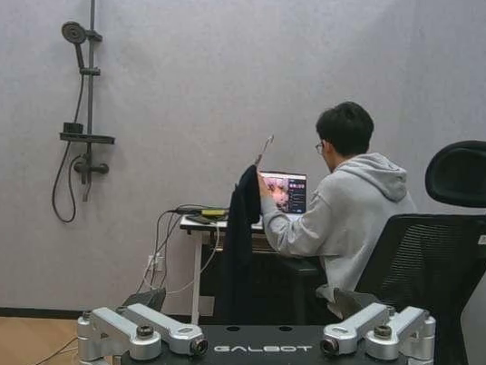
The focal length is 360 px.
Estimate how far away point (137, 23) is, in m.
2.01
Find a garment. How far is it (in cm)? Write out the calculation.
Pixel: (353, 202)
Edge pixels: (300, 255), (395, 165)
Size in the image = √((395 - 300)² + (255 - 165)²) = 131 px
Actual size ≈ 44.1 cm
Distance = focal length × actual size / size in the image = 360 × 44.1 / 131 = 121.2 cm
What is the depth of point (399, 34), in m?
2.11
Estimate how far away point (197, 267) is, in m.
1.98
